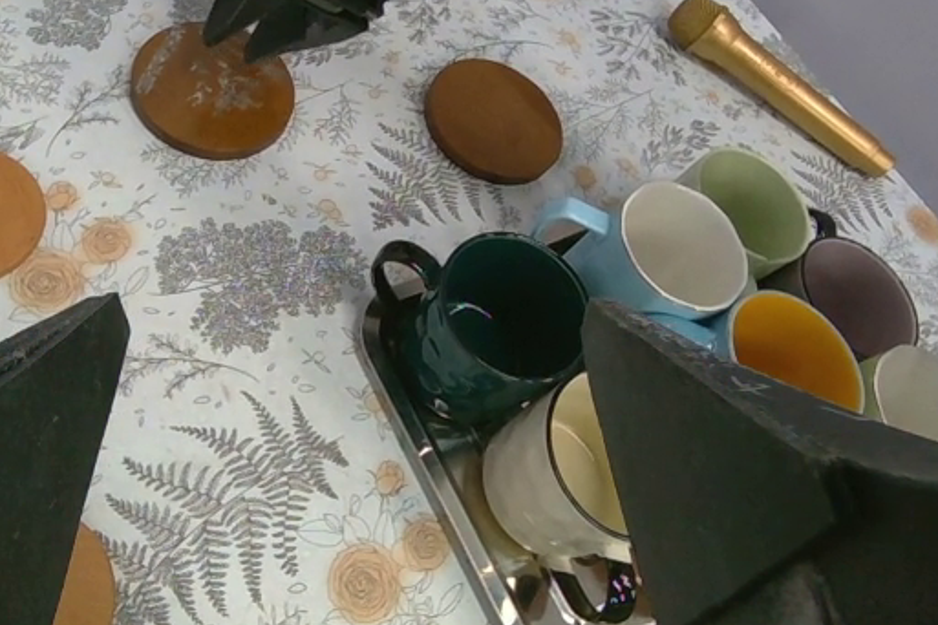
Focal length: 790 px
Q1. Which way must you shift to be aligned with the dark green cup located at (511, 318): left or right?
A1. right

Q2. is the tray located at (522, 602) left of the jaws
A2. no

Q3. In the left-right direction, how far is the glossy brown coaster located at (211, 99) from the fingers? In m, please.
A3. 0.098 m to the left

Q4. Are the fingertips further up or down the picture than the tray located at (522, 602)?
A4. up

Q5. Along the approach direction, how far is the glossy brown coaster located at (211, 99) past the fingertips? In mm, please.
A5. 313 mm

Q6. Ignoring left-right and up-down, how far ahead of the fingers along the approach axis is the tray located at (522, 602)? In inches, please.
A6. 1.2 in

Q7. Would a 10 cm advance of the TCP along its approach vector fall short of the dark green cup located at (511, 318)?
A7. yes

